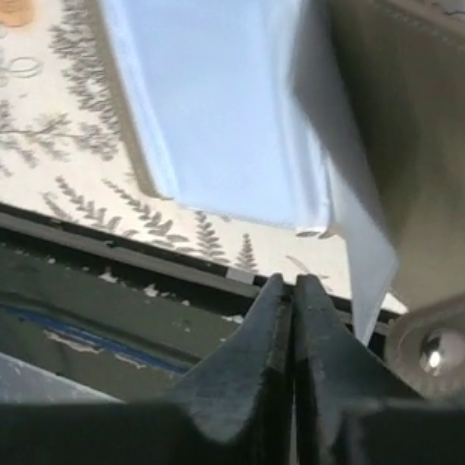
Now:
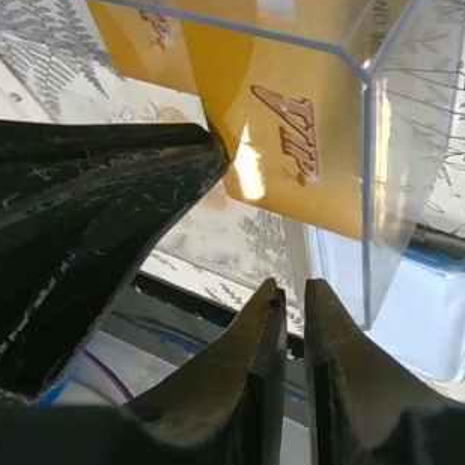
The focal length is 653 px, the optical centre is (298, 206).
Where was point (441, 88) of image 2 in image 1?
out of view
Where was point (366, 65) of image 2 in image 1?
out of view
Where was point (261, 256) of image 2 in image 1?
[84, 97]
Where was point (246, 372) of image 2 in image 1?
on the gripper
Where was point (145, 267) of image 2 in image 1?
out of view
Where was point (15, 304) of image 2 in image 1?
moved
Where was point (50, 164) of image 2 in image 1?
moved
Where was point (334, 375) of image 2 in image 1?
on the gripper
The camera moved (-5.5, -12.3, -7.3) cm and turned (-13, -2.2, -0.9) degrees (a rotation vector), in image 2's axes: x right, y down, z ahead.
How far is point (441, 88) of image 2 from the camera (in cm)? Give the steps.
Same point in image 1: out of view, so can't triangulate
Depth ≈ 16.5 cm
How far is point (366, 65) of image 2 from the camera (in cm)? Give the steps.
Same point in image 1: out of view, so can't triangulate
Depth ≈ 12.2 cm
